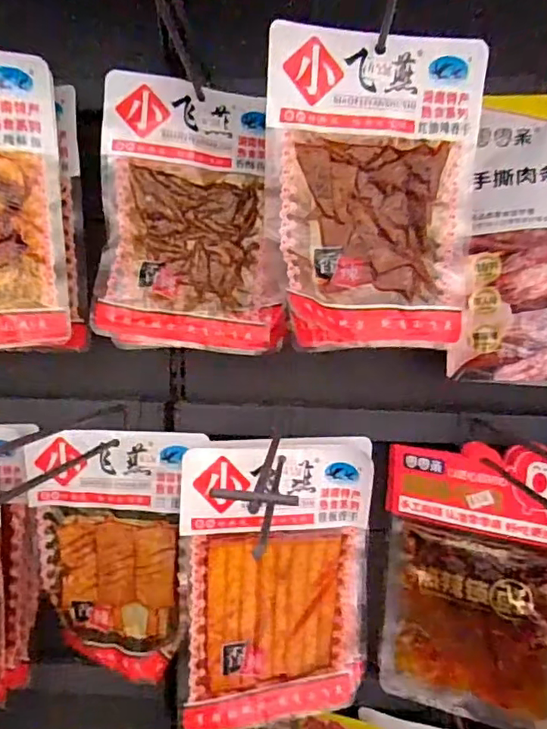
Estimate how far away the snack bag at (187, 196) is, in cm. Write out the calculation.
Endpoints: (180, 79), (180, 348)
Actual size ≈ 22.4 cm
Size in the image = 348 - 79 = 269 px
Focal length ≈ 550 px
Distance = focal length × actual size / size in the image = 550 × 22.4 / 269 = 45.8 cm
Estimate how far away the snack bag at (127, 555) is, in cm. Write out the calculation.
Endpoints: (134, 431), (134, 682)
Actual size ≈ 23.7 cm
Size in the image = 682 - 431 = 251 px
Distance = focal length × actual size / size in the image = 550 × 23.7 / 251 = 51.9 cm
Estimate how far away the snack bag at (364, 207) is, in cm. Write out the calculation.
Endpoints: (375, 33), (375, 347)
Actual size ≈ 21.3 cm
Size in the image = 347 - 33 = 314 px
Distance = focal length × actual size / size in the image = 550 × 21.3 / 314 = 37.3 cm
